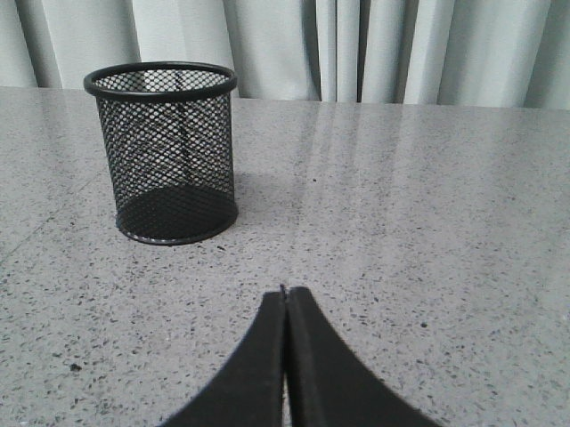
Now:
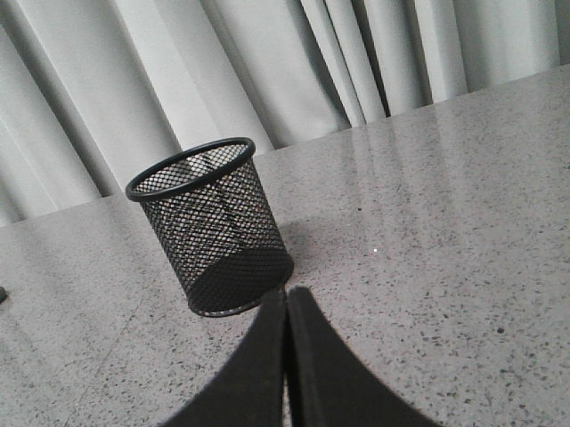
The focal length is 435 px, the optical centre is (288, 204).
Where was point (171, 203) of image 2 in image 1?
[134, 109]
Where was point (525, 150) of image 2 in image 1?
[477, 172]
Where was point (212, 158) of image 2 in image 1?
[185, 79]
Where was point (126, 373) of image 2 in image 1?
[32, 274]
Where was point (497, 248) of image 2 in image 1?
[435, 251]
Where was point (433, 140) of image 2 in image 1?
[397, 137]
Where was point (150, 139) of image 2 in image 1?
[109, 41]
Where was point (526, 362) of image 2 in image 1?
[441, 359]
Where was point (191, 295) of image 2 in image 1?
[123, 215]
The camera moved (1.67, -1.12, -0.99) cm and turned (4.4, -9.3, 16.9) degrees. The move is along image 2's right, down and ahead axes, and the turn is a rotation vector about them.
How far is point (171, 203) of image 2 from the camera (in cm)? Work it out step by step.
Same point in image 1: (134, 109)
Lens distortion: small
With the camera's turn undone = (134, 109) rotated by (-4.4, 9.3, -16.9) degrees = (195, 183)
Disparity in x = 195 - 171 = 24 px
Pixels from centre = 195 - 288 = -93 px
Depth = (focal length · move right - pixels from centre · move ahead) / disparity = (435 · 1.67 - (-93) · (-0.99)) / 24 = (726.45 - 92.07) / 24 = 634.38 / 24 = 26.4 cm
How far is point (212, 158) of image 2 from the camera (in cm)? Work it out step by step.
Same point in image 1: (185, 79)
Lens distortion: small
With the camera's turn undone = (185, 79) rotated by (-4.4, 9.3, -16.9) degrees = (232, 141)
Disparity in x = 232 - 212 = 20 px
Pixels from centre = 232 - 288 = -56 px
Depth = (focal length · move right - pixels from centre · move ahead) / disparity = (435 · 1.67 - (-56) · (-0.99)) / 20 = (726.45 - 55.44) / 20 = 671.01 / 20 = 33.6 cm
